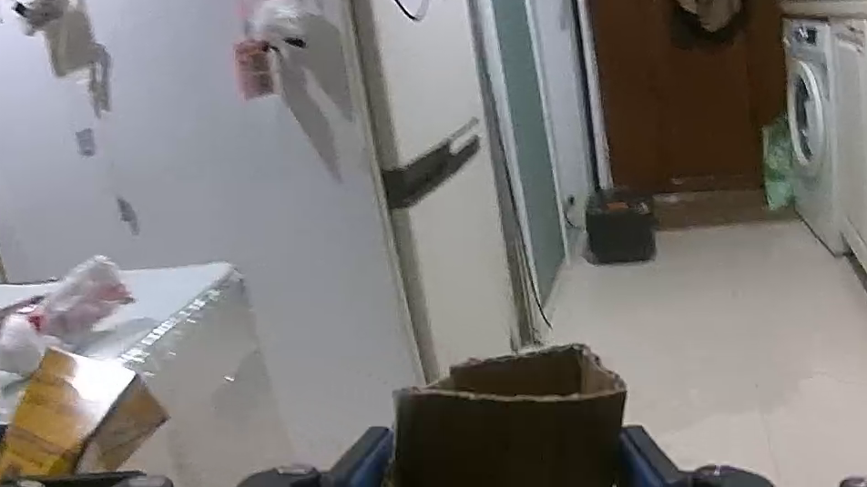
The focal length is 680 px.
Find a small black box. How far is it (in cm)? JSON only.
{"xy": [619, 225], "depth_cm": 253.0}
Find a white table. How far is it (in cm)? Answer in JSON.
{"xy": [196, 298], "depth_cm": 53.7}
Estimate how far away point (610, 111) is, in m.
3.069
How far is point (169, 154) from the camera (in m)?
1.200
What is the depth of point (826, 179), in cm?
227.9
